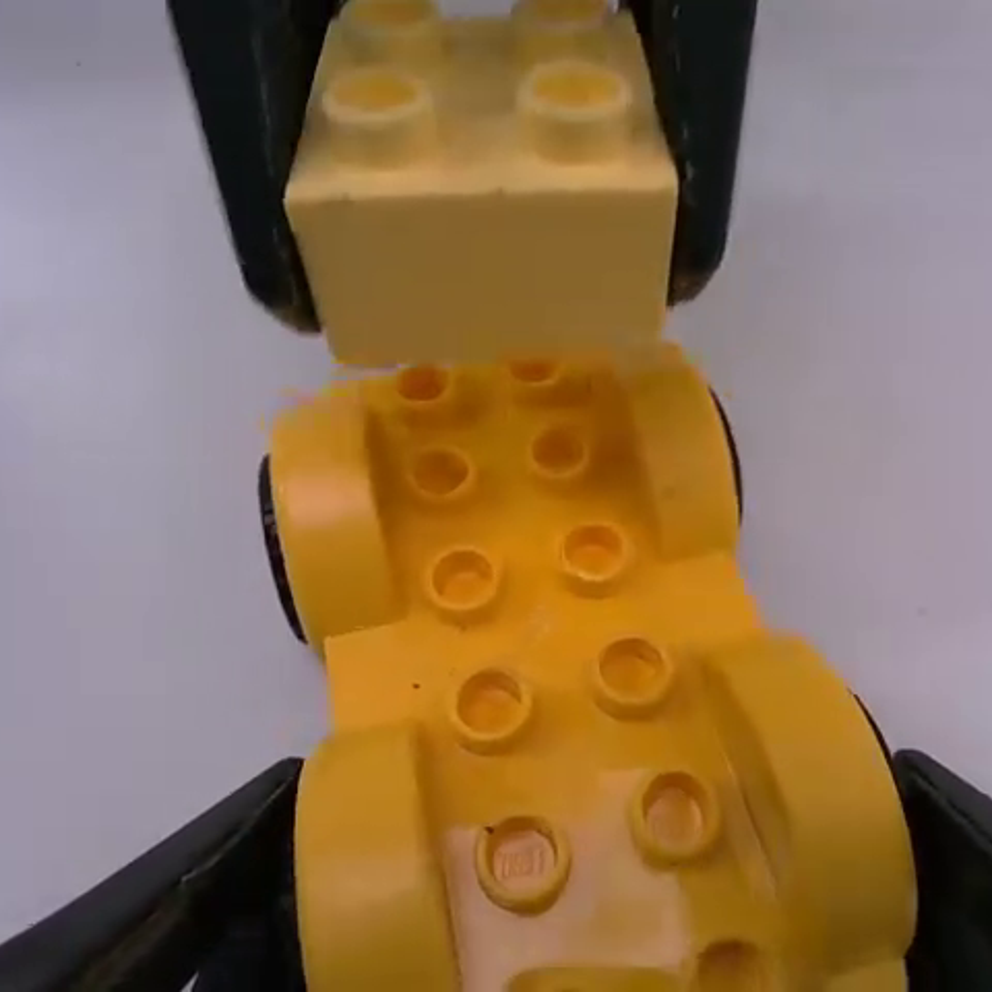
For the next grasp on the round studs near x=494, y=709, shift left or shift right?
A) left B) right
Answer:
A
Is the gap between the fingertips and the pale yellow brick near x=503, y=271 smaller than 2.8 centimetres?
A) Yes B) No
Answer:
B
